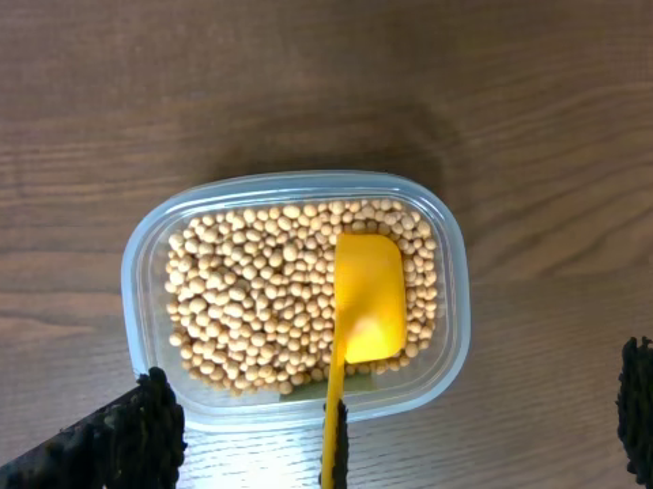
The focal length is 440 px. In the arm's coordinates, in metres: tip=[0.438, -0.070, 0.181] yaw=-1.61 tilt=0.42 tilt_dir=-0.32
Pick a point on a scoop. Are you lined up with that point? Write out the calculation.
Scoop: pixel (367, 272)
Going straight down, the gripper lands at: (354, 310)
Error right in the image ≈ 0.006 m
Error up in the image ≈ 0.017 m
Image right, in the arm's axes = (cos(yaw), sin(yaw)) = (cos(-1.61), sin(-1.61)) = (-0.039, -0.999)
Image up, in the arm's axes = (-sin(yaw), cos(yaw)) = (0.999, -0.039)
Move = error right × image right + error up × image up = 0.006 × (-0.039, -0.999) + 0.017 × (0.999, -0.039) = (0.017, -0.007) m
Target = tip + move = (0.438, -0.070) + (0.017, -0.007) = (0.455, -0.077) m
Length of the move = √(0.017² + (-0.007)²) = 0.018 m
Lined up (within 0.02 m)? 0.018 < 0.02, so yes
